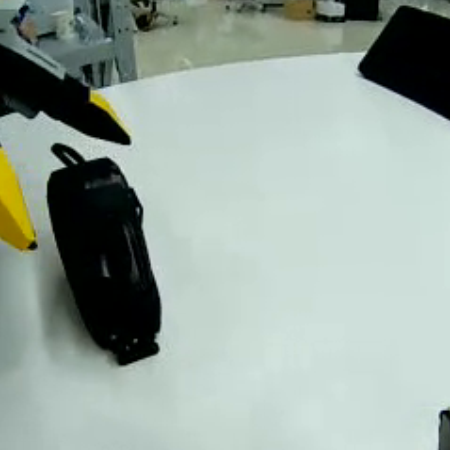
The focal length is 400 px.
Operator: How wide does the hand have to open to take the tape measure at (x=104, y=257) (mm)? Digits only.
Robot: 44
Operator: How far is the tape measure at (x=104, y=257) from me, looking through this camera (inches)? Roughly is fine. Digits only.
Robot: 8
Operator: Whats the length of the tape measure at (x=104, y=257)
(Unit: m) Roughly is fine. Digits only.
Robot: 0.11
